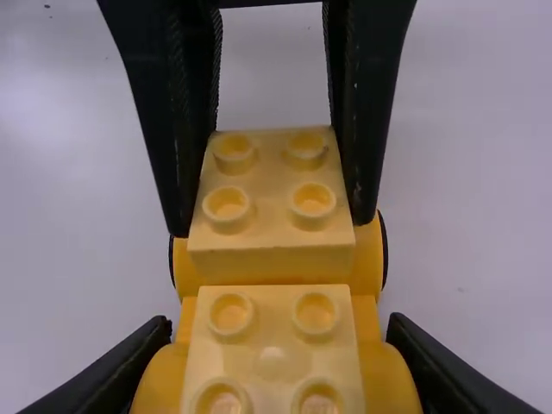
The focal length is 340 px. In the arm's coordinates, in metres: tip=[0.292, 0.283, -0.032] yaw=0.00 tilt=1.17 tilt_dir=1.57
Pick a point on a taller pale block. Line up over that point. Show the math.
Taller pale block: pixel (271, 189)
Going straight down, the gripper lands at: (279, 334)
Error right in the picture ≈ 0.000 m
Error up in the picture ≈ 0.014 m
Picture right, in the arm's axes = (cos(yaw), sin(yaw)) = (cos(0.00), sin(0.00)) = (1.000, 0.000)
Picture up, in the arm's axes = (-sin(yaw), cos(yaw)) = (0.000, 1.000)
Move = error right * picture right + error up * picture up = 0.000 * (1.000, 0.000) + 0.014 * (0.000, 1.000) = (0.000, 0.014) m
New position = tip + move = (0.292, 0.283) + (0.000, 0.014) = (0.292, 0.297) m
Length of the move = sqrt(0.000^2 + 0.014^2) = 0.014 m
Already lined up (within 0.02 m)? 0.014 < 0.02, so yes
